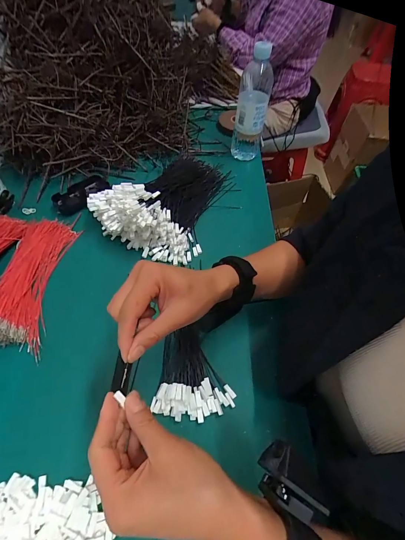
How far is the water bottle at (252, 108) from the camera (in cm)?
60.4
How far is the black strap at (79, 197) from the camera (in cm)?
57.2
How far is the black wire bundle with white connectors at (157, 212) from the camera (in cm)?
54.4
